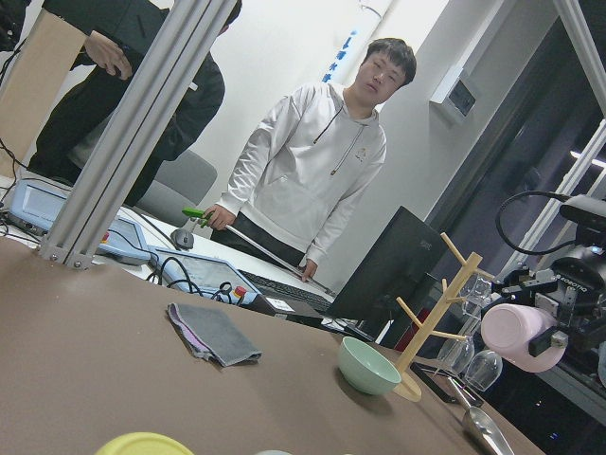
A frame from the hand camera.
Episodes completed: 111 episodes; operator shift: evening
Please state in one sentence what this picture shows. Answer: The picture shows a tilted view across a brown tabletop with household items, with a person in a white hooded sweatshirt standing behind it and robotic equipment at the right.
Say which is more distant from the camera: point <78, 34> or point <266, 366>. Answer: point <78, 34>
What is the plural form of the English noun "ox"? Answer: Oxen
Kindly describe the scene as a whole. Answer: The scene is an indoor workspace seen at a tilt, with a brown table holding a folded grey cloth, a light green bowl and a wooden rack with glasses. Behind the table, a person in a white hooded sweatshirt stands near a black monitor, and another person in dark clothing is partly visible at the left. A robotic gripper at the right holds a pale pink object.
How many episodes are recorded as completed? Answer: A total of 111 episodes are recorded as completed.
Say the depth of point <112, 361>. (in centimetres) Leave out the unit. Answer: 49.4
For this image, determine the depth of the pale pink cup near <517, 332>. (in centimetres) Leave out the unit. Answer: 48.4
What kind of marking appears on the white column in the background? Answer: The white column bears blue written characters.
